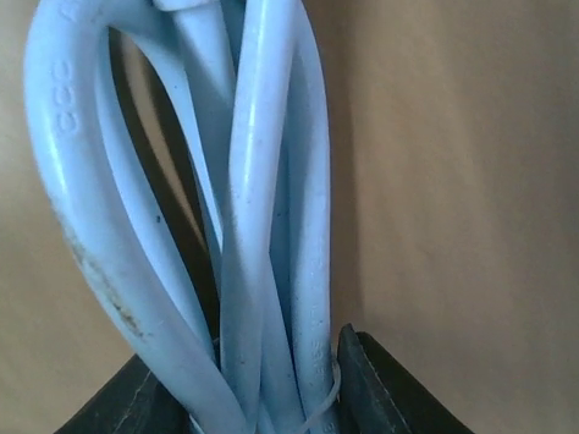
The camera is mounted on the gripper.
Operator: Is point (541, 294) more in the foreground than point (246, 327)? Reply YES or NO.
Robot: NO
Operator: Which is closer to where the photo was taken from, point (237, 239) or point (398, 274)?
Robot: Point (237, 239)
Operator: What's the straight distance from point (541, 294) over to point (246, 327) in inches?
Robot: 2.7 inches
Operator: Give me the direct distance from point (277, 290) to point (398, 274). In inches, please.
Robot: 1.1 inches
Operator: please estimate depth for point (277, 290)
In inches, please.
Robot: 3.4 inches
